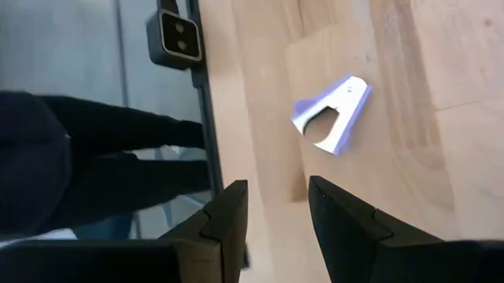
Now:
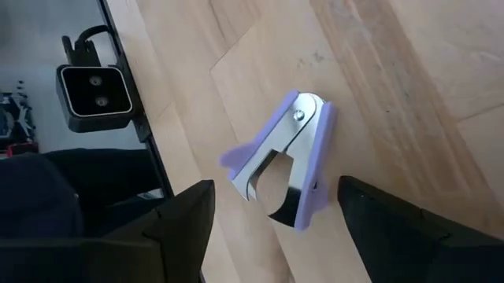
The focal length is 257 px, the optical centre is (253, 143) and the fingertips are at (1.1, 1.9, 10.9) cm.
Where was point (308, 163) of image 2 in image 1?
[349, 118]
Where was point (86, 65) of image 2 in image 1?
[175, 15]
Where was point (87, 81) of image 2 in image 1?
[174, 27]
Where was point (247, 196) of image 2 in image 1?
[303, 131]
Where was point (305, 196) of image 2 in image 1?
[343, 136]
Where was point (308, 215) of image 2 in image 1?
[341, 148]
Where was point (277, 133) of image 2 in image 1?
[333, 96]
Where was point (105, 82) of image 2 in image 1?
[185, 32]
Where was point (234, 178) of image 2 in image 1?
[295, 118]
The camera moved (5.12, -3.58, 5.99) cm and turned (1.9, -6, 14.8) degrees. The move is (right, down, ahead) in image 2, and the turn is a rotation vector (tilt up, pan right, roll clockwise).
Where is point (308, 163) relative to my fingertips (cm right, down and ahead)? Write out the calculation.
Match in image 1: (349, 118)
Lens distortion: small
With the camera's turn undone = (349, 118) rotated by (-1.9, 6, -14.8) degrees = (371, 97)
Disparity in y = 97 - 163 = -66 px
Pixels from centre = 97 - 143 = -46 px
Depth = (focal length * move down - pixels from centre * move ahead) / disparity = (257 * (-3.58) - (-46) * 5.99) / (-66) = (-920.06 - (-275.54)) / (-66) = -644.52 / (-66) = 9.8 cm
Right of the camera = (x - centre x) * depth / focal length = (308 - 253) * 9.8 / 257 = 2.1 cm
Down from the camera = (y - centre y) * depth / focal length = (163 - 143) * 9.8 / 257 = 0.8 cm
From the fingertips = (right, down, depth) - fingertips = (2.1, 0.8, 9.8) - (1.1, 1.9, 10.9) = (1.0, -1.1, -1.1) cm
Would closing now pinch that exact spot? maybe
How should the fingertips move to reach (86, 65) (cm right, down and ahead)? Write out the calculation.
Match in image 1: (175, 15)
Lens distortion: small
With the camera's turn undone = (175, 15) rotated by (-1.9, 6, -14.8) degrees = (177, 49)
Disparity in x = 177 - 86 = 91 px
Pixels from centre = 177 - 253 = -76 px
Depth = (focal length * move right - pixels from centre * move ahead) / disparity = (257 * 5.12 - (-76) * 5.99) / 91 = (1315.84 - (-455.24)) / 91 = 1771.08 / 91 = 19.5 cm
Right of the camera ≈ -12.8 cm
Down from the camera ≈ -6.0 cm
From the fingertips = (right, down, depth) - fingertips = (-12.8, -6.0, 19.5) - (1.1, 1.9, 10.9) = (-13.9, -7.9, 8.6) cm
Would closing now pinch that exact spot? no
